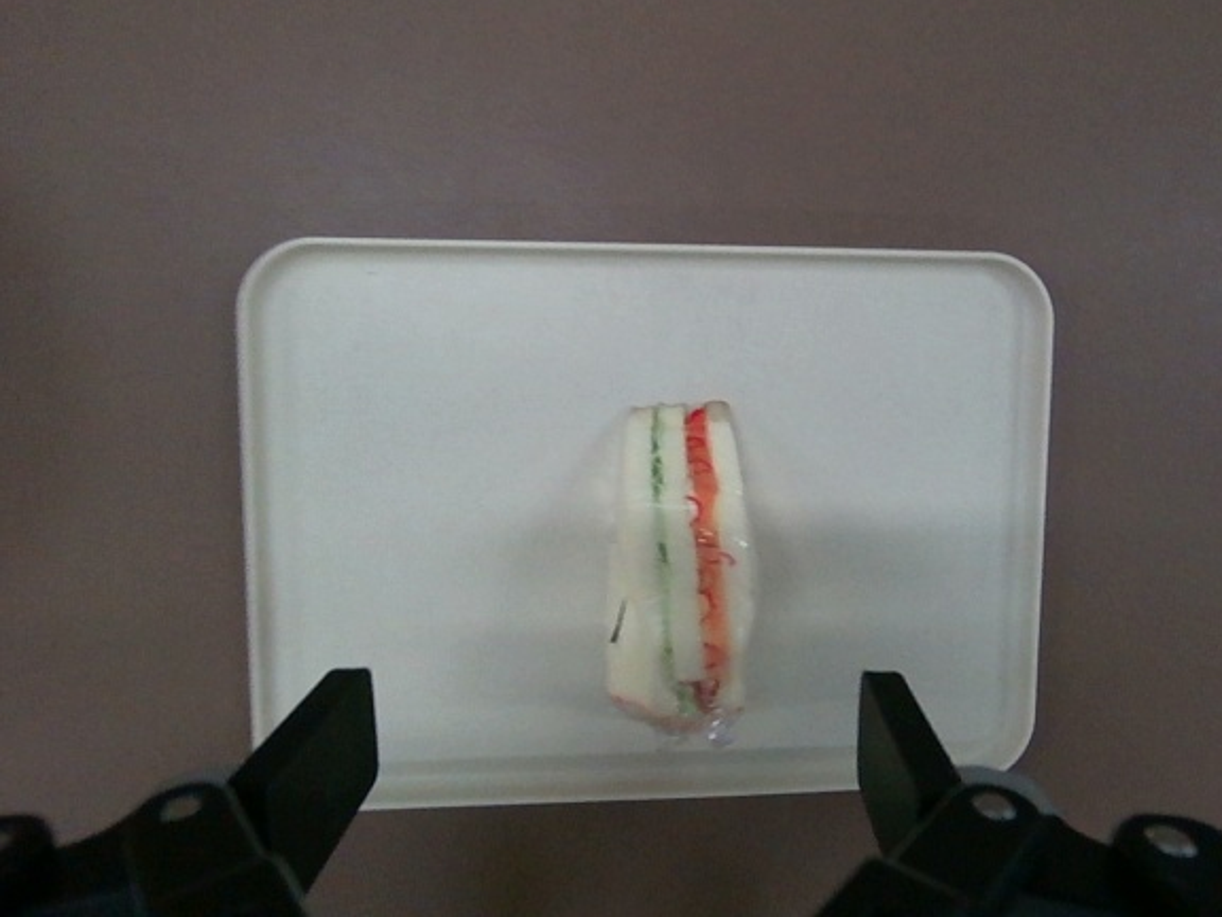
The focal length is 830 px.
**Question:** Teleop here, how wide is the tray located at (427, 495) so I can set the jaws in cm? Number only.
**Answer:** 27.0

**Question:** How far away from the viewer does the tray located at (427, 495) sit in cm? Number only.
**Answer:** 38.7

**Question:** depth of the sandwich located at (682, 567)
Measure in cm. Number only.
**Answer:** 33.3

